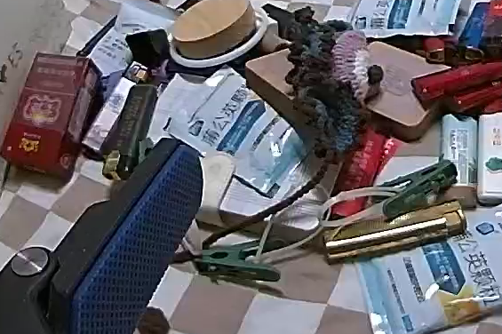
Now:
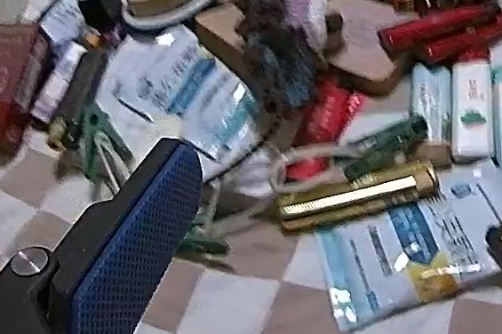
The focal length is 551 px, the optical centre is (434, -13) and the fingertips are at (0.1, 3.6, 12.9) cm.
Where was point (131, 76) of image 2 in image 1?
[182, 114]
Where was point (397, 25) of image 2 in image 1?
[429, 75]
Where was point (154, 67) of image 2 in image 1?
[204, 107]
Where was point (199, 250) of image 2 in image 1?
[250, 276]
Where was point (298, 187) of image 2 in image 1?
[341, 223]
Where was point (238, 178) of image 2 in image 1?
[288, 214]
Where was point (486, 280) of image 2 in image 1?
out of view
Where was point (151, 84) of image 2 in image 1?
[202, 123]
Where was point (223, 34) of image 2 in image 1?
[272, 81]
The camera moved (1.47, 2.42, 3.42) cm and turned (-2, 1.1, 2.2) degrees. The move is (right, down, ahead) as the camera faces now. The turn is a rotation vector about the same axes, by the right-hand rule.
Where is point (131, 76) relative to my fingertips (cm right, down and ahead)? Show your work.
Same point in image 1: (182, 114)
Lens distortion: too large to triangulate
Depth ≈ 30.0 cm
Right of the camera ≈ -18.8 cm
Down from the camera ≈ 5.5 cm
From the fingertips = (right, down, depth) - fingertips = (-18.8, 5.5, 30.0) - (0.1, 3.6, 12.9) = (-18.9, 1.9, 17.1) cm
Would the fingertips close on that exact spot? no
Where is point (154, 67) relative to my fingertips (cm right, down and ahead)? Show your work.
Same point in image 1: (204, 107)
Lens distortion: too large to triangulate
Depth ≈ 30.2 cm
Right of the camera ≈ -17.1 cm
Down from the camera ≈ 4.9 cm
From the fingertips = (right, down, depth) - fingertips = (-17.1, 4.9, 30.2) - (0.1, 3.6, 12.9) = (-17.2, 1.3, 17.3) cm
Would the fingertips close on that exact spot? no
